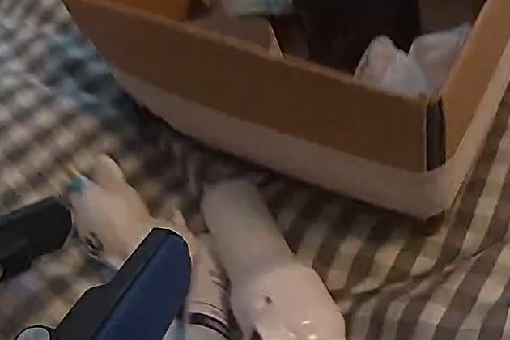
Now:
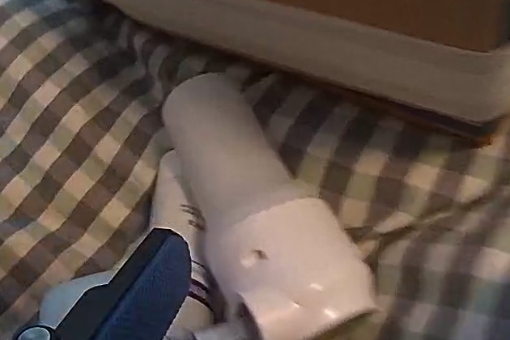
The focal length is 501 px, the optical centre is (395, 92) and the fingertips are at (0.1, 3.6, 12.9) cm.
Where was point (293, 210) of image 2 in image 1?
[292, 272]
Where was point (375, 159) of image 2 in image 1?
[354, 242]
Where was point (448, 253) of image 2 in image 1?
[402, 307]
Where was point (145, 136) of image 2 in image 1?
[183, 219]
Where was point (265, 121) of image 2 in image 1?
[275, 214]
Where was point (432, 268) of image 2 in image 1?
[391, 317]
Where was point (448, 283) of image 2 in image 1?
[402, 326]
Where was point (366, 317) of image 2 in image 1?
out of view
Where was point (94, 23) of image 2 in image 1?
[140, 127]
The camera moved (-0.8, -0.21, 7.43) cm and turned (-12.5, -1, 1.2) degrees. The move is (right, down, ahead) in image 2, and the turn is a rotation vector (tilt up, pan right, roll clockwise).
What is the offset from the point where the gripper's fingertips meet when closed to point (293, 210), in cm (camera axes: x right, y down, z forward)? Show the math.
Match in image 1: (292, 272)
Lens distortion: too large to triangulate
Depth by eye ~ 13.9 cm
Right of the camera = (x - centre x) * depth / focal length = (293 - 395) * 13.9 / 501 = -2.8 cm
Down from the camera = (y - centre y) * depth / focal length = (210 - 92) * 13.9 / 501 = 3.3 cm
From the fingertips = (right, down, depth) - fingertips = (-2.8, 3.3, 13.9) - (0.1, 3.6, 12.9) = (-2.9, -0.3, 1.0) cm
Is that point where the fingertips would close? maybe
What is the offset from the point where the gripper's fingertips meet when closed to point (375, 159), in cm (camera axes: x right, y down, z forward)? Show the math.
Match in image 1: (354, 242)
Lens distortion: too large to triangulate
Depth by eye ~ 17.5 cm
Right of the camera = (x - centre x) * depth / focal length = (375 - 395) * 17.5 / 501 = -0.7 cm
Down from the camera = (y - centre y) * depth / focal length = (159 - 92) * 17.5 / 501 = 2.3 cm
From the fingertips = (right, down, depth) - fingertips = (-0.7, 2.3, 17.5) - (0.1, 3.6, 12.9) = (-0.8, -1.3, 4.6) cm
Is that point where the fingertips would close? no
